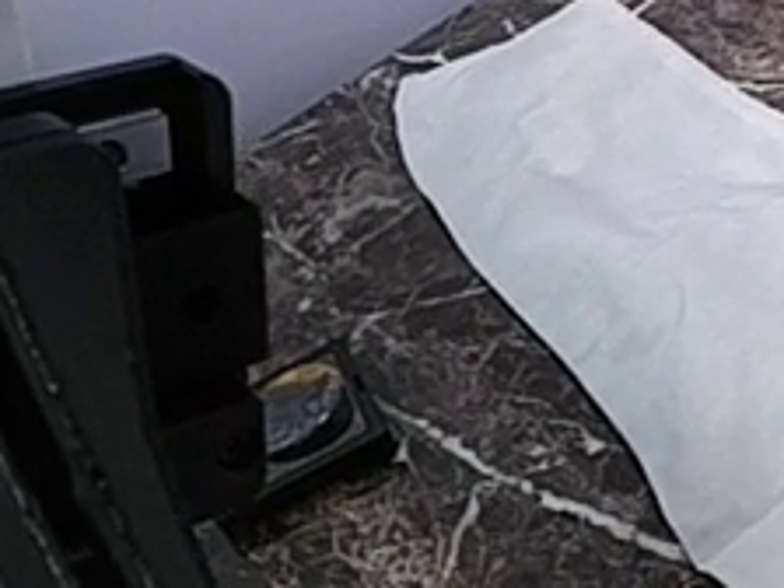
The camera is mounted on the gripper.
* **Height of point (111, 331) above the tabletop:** 20.5 cm.
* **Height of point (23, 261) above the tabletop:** 21.3 cm.
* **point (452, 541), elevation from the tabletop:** 0.0 cm.
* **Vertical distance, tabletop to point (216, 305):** 17.8 cm.
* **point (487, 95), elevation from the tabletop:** 2.2 cm.
